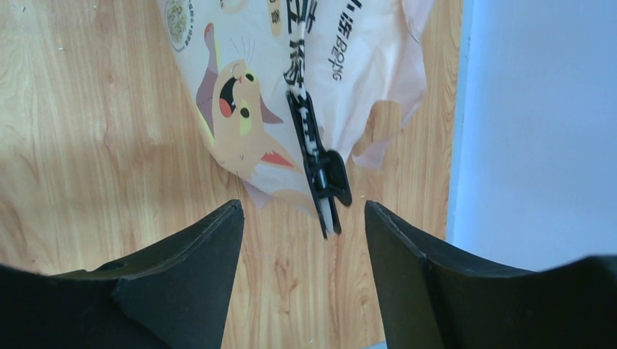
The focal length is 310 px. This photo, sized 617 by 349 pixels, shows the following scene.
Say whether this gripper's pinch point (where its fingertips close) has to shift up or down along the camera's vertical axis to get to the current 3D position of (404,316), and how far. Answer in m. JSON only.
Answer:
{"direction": "down", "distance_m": 0.025}

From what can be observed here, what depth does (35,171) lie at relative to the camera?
293mm

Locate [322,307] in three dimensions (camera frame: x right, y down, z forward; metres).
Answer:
(0.025, 0.193, 0.447)

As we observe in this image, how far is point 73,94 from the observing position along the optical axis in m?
0.292

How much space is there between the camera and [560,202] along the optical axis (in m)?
0.377

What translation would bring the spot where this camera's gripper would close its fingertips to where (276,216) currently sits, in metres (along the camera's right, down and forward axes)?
(-0.031, 0.037, 0.244)

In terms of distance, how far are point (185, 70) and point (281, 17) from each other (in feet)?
0.361

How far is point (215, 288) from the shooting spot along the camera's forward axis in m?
0.106

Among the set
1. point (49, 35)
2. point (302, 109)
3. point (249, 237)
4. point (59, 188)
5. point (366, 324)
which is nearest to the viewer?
point (302, 109)

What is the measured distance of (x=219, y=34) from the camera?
21.5cm

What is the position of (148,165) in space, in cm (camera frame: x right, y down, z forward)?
(-16.5, -0.8, 32.8)

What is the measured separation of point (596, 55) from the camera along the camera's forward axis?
33.1 cm

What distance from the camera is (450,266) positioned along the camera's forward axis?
7.0 centimetres

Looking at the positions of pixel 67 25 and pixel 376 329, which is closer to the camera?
pixel 67 25

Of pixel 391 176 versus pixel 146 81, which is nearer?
pixel 146 81

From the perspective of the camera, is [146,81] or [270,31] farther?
[146,81]

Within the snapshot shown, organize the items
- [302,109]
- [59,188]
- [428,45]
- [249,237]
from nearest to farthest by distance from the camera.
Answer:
[302,109]
[59,188]
[249,237]
[428,45]

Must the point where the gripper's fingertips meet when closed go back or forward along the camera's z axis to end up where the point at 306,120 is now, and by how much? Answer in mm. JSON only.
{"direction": "forward", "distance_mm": 28}

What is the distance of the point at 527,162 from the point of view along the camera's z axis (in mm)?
408

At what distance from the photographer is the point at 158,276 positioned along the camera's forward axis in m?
0.067

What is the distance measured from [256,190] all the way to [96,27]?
226mm

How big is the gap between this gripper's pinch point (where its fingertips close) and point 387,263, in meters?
0.054

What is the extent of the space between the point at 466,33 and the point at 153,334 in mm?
531

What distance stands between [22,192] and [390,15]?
0.362 meters

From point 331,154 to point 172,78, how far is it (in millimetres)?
224

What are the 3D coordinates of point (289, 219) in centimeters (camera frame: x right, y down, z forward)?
(-2.1, 5.9, 40.0)

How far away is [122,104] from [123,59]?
0.142 feet
